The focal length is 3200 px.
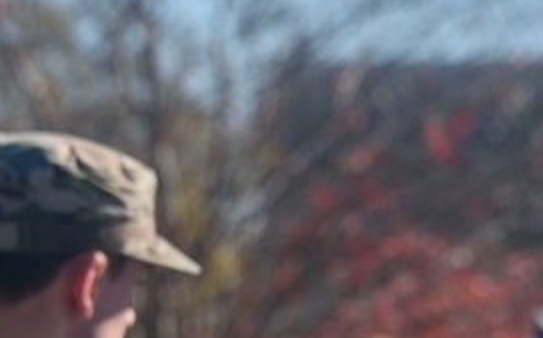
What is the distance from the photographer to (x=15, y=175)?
6384 mm

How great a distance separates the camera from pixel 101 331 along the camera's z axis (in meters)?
6.32

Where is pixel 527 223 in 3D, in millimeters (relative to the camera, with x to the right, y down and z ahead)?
(1522, 321, 19052)

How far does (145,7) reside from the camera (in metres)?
16.7

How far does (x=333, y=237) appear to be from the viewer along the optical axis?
17405mm

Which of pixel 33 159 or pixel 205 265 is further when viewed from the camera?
pixel 205 265

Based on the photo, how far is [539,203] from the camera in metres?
18.9

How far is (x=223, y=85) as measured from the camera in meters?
16.9

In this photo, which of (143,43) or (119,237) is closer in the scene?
(119,237)

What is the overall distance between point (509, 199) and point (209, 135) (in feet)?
8.30

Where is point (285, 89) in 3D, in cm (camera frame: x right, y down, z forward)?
(7, -43, 1702)

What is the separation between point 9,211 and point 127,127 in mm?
10649

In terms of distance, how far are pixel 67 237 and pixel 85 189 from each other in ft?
0.49

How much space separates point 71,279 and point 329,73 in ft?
37.4

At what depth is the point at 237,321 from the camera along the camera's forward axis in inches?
676

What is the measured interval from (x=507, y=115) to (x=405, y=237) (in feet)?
4.92

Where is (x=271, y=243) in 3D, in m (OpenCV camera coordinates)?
(0.00, 0.40, 17.26)

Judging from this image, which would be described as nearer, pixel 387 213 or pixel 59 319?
pixel 59 319

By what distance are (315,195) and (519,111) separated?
202 centimetres

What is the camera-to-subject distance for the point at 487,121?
19.1m

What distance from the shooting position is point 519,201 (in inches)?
745
